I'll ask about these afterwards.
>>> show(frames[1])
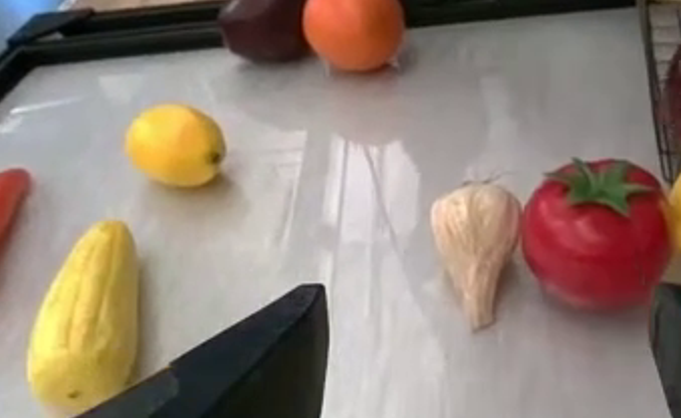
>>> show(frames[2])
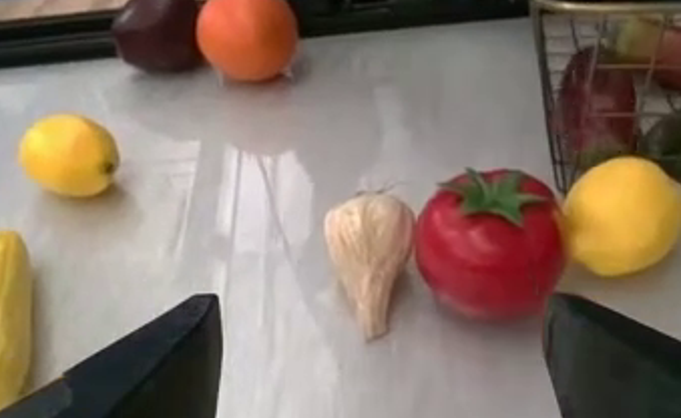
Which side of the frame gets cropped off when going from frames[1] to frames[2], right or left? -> left
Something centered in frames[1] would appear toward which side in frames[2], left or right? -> left
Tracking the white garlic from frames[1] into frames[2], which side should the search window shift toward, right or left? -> left
